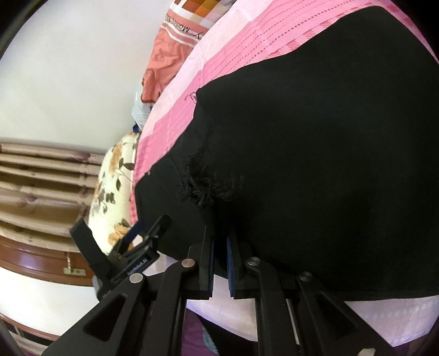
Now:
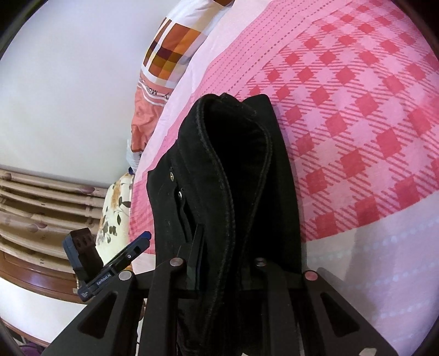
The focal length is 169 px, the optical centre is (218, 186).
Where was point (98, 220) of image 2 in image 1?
[93, 189]
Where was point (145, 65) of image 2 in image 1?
[176, 3]
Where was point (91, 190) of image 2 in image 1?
[86, 157]
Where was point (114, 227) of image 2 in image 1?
[112, 194]
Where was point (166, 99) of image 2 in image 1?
[198, 39]
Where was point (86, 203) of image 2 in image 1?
[81, 171]
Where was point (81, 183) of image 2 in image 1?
[77, 148]
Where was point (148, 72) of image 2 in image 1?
[180, 9]
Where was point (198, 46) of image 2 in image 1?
out of view
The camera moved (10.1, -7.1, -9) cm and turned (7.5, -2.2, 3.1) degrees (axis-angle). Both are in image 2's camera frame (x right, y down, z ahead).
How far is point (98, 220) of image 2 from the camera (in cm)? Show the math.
Same point in image 1: (93, 189)
Lens distortion: too large to triangulate
Estimated depth ≈ 103.4 cm
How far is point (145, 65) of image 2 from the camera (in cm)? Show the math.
Same point in image 1: (176, 3)
Lens distortion: too large to triangulate
Estimated depth ≈ 38.7 cm
